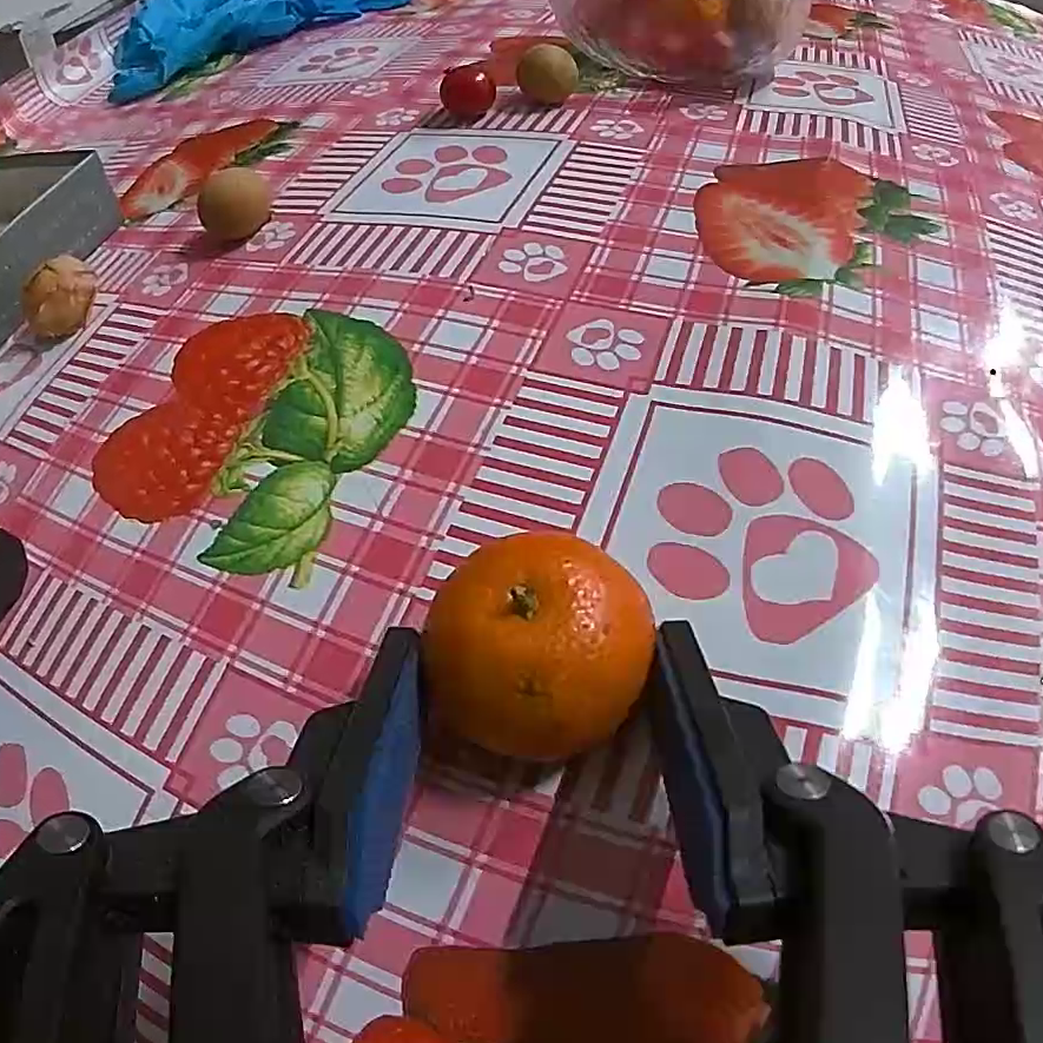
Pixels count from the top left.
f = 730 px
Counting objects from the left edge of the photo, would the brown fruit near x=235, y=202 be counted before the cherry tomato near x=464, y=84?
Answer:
yes
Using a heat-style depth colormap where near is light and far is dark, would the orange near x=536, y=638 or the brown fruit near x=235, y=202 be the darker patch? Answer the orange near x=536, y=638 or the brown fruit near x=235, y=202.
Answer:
the brown fruit
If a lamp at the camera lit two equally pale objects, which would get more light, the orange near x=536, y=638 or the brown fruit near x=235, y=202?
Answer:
the orange
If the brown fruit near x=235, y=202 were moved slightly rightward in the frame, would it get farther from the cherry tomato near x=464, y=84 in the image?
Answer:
no
